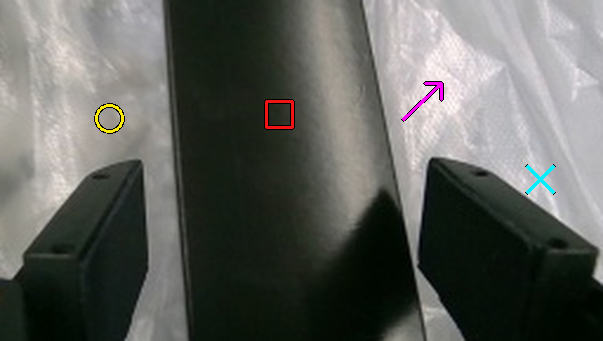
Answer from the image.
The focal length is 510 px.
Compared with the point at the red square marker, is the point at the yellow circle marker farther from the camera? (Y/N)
Y
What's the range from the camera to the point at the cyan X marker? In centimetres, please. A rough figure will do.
15 centimeters
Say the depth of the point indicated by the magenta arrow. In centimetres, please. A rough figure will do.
17 centimeters
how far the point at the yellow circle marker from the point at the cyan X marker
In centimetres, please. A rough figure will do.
13 centimeters
